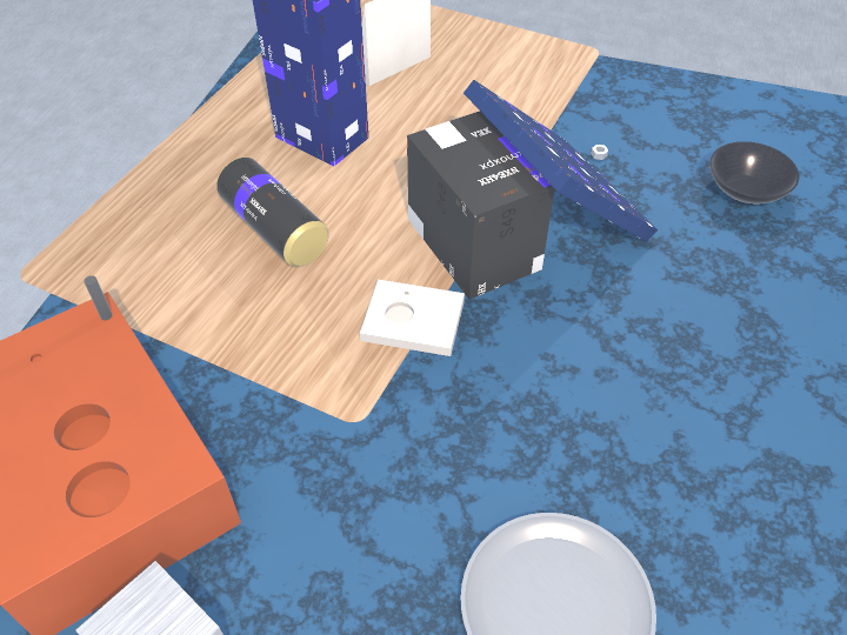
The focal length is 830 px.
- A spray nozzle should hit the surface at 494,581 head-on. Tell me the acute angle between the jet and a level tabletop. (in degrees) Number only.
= 90
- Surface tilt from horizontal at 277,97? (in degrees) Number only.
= 90
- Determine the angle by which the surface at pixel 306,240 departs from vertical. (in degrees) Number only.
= 0
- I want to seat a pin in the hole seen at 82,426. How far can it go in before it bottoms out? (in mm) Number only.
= 15
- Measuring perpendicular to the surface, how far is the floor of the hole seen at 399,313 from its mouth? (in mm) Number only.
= 5
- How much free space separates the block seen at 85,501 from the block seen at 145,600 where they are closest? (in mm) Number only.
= 23
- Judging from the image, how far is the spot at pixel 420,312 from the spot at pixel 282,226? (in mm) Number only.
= 158
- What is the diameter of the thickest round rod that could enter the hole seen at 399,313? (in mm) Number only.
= 27
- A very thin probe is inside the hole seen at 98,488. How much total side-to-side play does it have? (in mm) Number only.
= 45
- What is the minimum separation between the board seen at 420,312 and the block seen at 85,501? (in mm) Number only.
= 175
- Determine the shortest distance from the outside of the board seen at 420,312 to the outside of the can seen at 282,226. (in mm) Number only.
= 68
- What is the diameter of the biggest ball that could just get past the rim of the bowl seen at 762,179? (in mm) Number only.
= 87
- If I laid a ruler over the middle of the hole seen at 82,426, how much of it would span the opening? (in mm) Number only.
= 41
